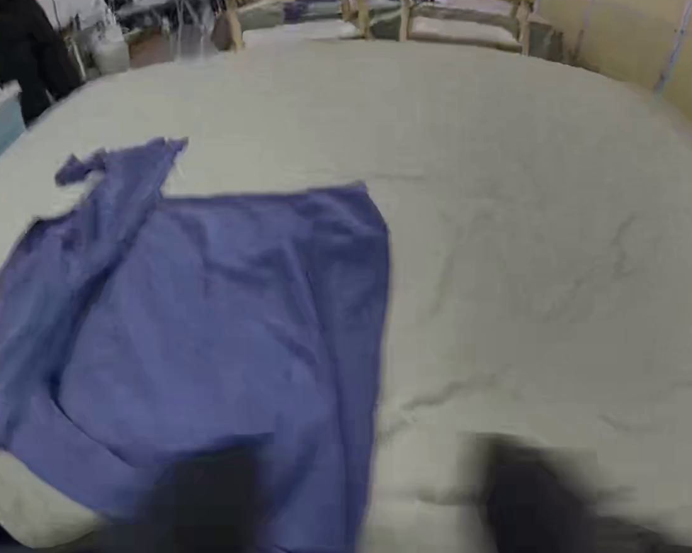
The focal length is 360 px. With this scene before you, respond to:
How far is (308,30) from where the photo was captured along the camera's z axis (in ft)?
4.120

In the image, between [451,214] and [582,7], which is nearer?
[451,214]

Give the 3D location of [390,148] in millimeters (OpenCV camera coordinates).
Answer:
(58, -172, 456)

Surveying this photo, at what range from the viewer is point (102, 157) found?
51.5 centimetres

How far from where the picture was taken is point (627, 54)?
1193 mm

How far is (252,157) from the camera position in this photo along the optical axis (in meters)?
0.464

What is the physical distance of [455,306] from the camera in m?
0.286

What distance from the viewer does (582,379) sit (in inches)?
9.04

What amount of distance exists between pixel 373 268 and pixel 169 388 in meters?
0.200

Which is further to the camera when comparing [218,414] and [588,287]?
[588,287]

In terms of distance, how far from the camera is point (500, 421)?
219 mm

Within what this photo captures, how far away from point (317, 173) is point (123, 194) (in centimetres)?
27.2

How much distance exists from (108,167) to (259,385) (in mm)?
462

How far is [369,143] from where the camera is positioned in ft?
1.527

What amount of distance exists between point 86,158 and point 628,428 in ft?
2.820

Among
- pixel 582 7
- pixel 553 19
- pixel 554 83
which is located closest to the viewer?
pixel 554 83

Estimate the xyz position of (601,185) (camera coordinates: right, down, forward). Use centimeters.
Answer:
(34.3, -12.6, 39.1)

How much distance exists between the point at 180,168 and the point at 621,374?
57.3cm

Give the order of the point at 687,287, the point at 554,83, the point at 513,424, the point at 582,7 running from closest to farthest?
the point at 513,424
the point at 687,287
the point at 554,83
the point at 582,7

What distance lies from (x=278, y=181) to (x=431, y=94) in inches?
14.11

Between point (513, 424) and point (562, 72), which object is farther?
point (562, 72)

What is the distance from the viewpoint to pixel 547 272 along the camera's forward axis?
302mm

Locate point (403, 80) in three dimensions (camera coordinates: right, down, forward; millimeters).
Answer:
(107, -389, 634)
